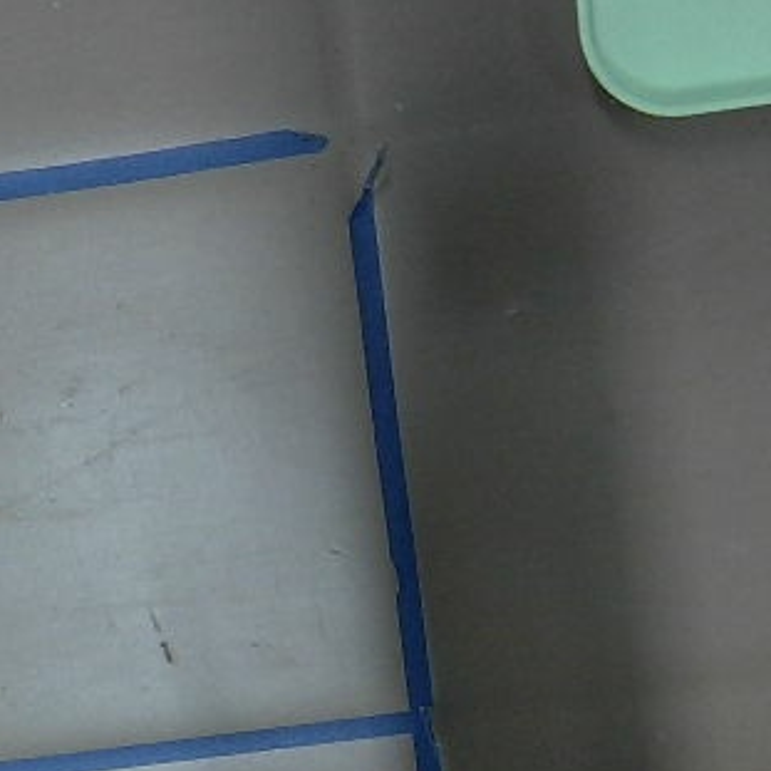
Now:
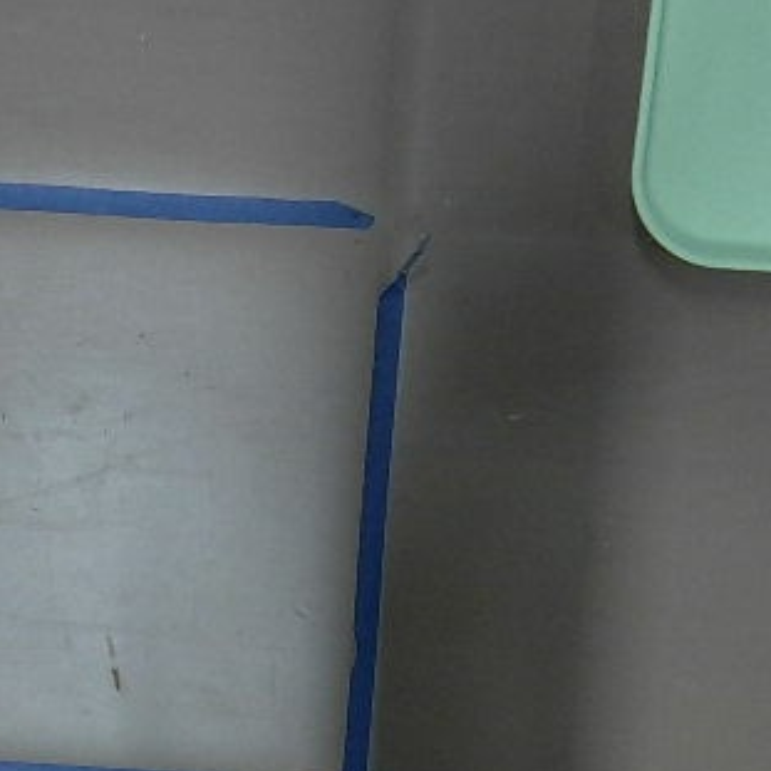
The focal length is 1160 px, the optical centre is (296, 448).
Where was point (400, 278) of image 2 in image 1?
[365, 194]
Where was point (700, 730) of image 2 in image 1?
[760, 589]
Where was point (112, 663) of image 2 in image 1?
[160, 637]
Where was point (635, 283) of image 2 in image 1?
[606, 150]
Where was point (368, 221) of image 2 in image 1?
[321, 143]
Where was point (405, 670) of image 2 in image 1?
[450, 588]
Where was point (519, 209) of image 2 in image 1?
[472, 99]
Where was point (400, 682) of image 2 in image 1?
[448, 601]
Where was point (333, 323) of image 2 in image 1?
[307, 254]
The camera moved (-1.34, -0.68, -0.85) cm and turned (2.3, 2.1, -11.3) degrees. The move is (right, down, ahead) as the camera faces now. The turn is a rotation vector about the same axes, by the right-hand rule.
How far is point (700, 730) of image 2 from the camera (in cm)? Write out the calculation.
In image 1: (760, 589)
Lens distortion: small
Corrected for the turn = (760, 589) rotated by (-2.3, -2.1, 11.3) degrees = (674, 718)
Parallax in x = 674 - 700 = -26 px
Pixels from centre = 674 - 296 = 378 px
Depth = (focal length · move right - pixels from centre · move ahead) / parallax = (1160 · (-1.34) - 378 · (-0.85)) / (-26) = (-1554.4 - (-321.3)) / (-26) = -1233.1 / (-26) = 47.4 cm
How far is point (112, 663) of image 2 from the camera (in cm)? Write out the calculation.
In image 1: (160, 637)
Lens distortion: small
Corrected for the turn = (160, 637) rotated by (-2.3, -2.1, 11.3) degrees = (76, 651)
Parallax in x = 76 - 112 = -36 px
Pixels from centre = 76 - 296 = -220 px
Depth = (focal length · move right - pixels from centre · move ahead) / parallax = (1160 · (-1.34) - (-220) · (-0.85)) / (-36) = (-1554.4 - 187) / (-36) = -1741.4 / (-36) = 48.4 cm
